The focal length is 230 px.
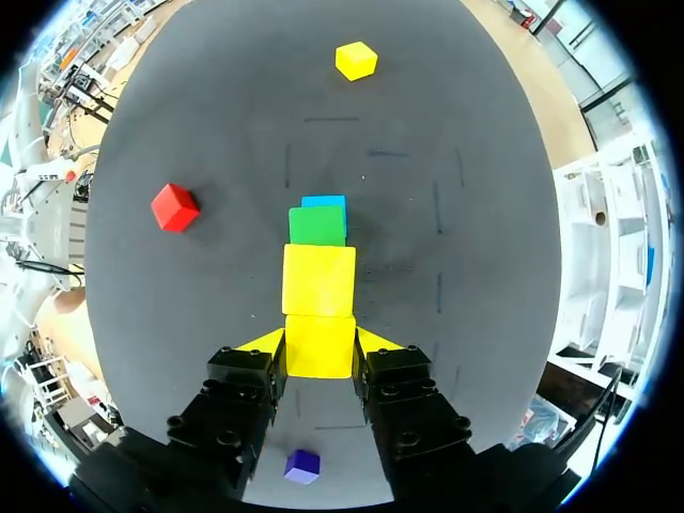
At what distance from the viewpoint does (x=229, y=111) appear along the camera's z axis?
187 mm

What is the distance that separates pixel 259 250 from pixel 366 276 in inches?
3.57

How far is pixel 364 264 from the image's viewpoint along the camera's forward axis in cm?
18.2

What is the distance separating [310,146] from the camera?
0.605 feet

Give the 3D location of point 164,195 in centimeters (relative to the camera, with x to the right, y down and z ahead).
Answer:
(-14.2, -4.7, 15.5)

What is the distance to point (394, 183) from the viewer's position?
0.599 ft

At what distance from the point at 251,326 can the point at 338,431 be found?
0.144 meters

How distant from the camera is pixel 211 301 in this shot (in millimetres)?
183

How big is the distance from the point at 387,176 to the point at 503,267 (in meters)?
0.152

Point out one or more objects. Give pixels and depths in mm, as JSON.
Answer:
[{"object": "yellow cube", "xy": [319, 346], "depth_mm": 92}]

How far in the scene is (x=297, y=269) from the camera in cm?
9.1

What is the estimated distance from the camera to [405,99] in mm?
184

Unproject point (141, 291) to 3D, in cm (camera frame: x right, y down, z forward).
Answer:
(-20.7, 4.7, 18.5)

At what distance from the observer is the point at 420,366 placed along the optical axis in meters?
0.068

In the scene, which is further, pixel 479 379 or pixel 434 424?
pixel 479 379

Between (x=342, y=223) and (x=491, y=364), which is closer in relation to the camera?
(x=342, y=223)

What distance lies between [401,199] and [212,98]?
0.231 meters

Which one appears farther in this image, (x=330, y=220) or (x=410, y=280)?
(x=410, y=280)
